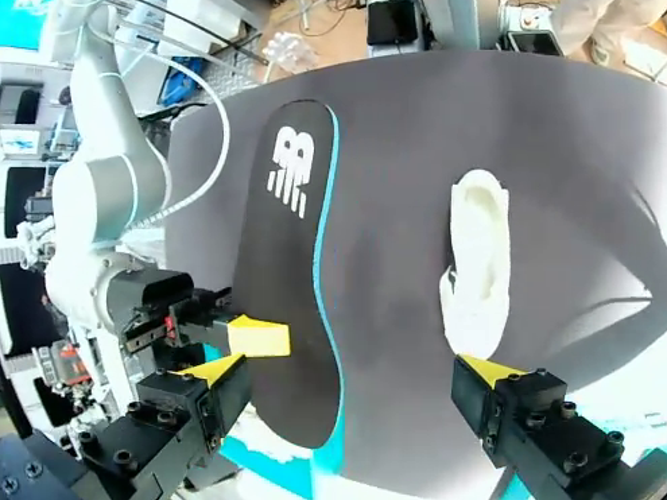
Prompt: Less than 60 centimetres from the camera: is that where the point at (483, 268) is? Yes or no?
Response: yes

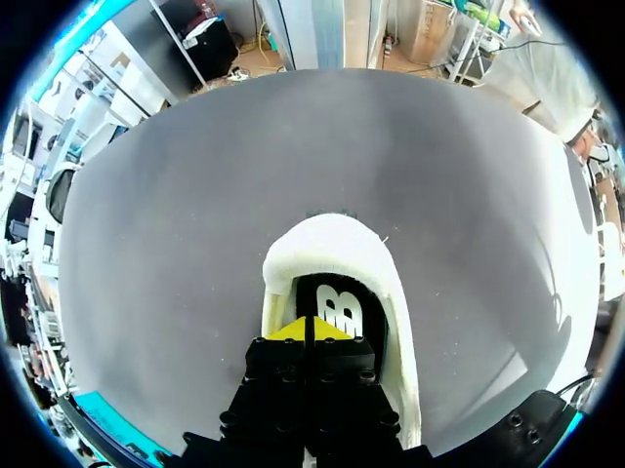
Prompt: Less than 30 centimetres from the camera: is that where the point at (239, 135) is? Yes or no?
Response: yes

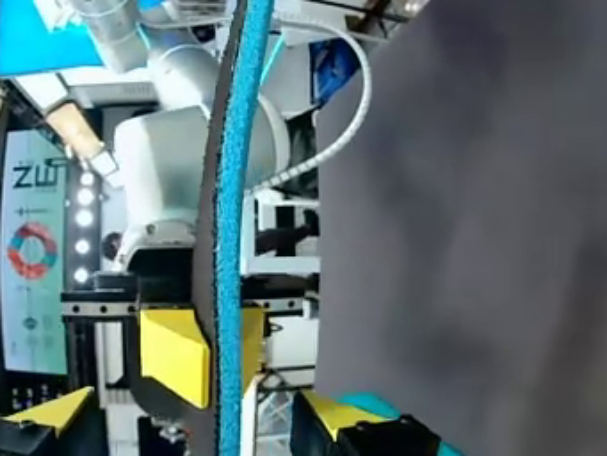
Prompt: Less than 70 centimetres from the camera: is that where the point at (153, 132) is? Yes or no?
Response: yes

